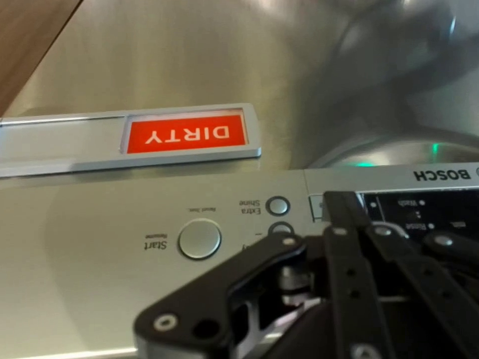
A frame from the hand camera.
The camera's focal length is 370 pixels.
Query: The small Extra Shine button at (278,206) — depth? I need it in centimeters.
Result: approx. 19.3 cm
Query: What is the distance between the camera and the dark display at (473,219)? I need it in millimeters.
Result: approx. 199 mm
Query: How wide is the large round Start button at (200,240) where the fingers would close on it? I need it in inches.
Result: approx. 0.8 in
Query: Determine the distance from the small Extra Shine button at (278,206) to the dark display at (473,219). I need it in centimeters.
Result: approx. 10.6 cm
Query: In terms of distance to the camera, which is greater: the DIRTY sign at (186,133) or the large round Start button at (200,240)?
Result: the DIRTY sign
